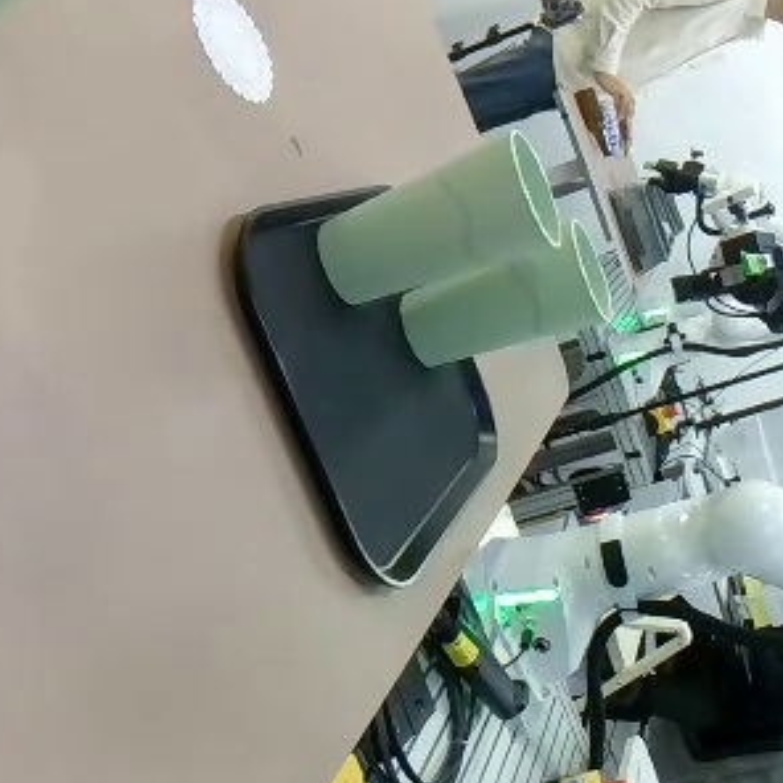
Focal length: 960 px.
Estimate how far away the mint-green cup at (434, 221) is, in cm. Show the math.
Actual span ≈ 7.1 cm
Edge pixels: (421, 177), (452, 276)
Apparent span = √((452 - 421)² + (276 - 177)²) = 104 px
Distance from the camera = focal length · actual span / apparent span = 960 · 7.1 / 104 = 65.5 cm
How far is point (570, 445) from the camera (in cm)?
284.2
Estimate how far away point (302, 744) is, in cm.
49.7
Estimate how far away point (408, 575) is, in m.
0.634
